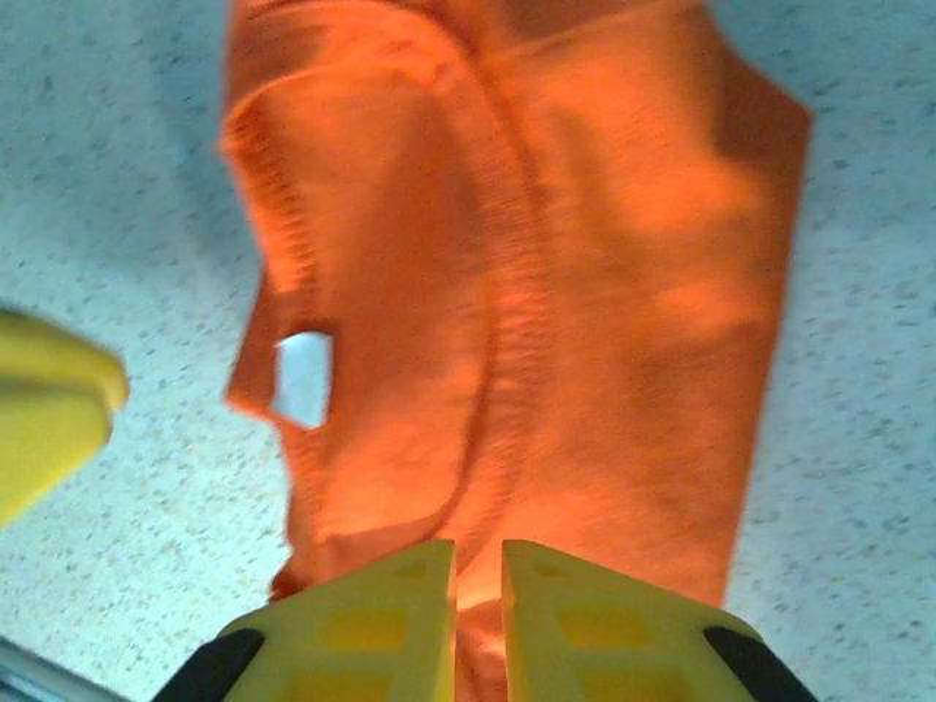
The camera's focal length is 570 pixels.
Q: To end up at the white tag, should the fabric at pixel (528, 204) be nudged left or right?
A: left
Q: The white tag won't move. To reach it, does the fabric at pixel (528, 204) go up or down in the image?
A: down
